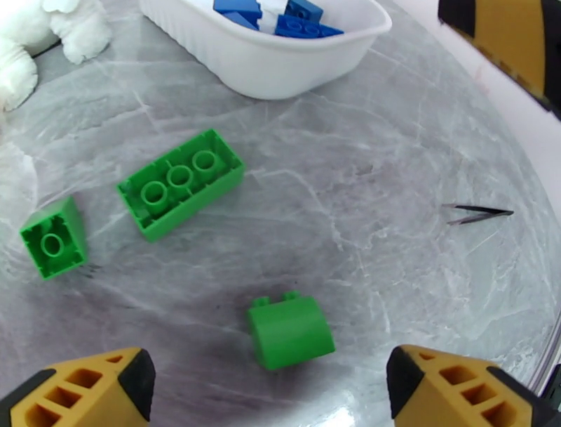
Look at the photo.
1. Asked which side of the rounded green lego at [290, 331] the long green lego at [179, 185] is on, which answer would be a lie, left or right? Answer in JSON.
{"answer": "right"}
2. To place a cup beside the rounded green lego at [290, 331] on the side away from the long green lego at [179, 185], should it go left or right of the rounded green lego at [290, 331] in the image? Answer in JSON.
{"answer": "right"}
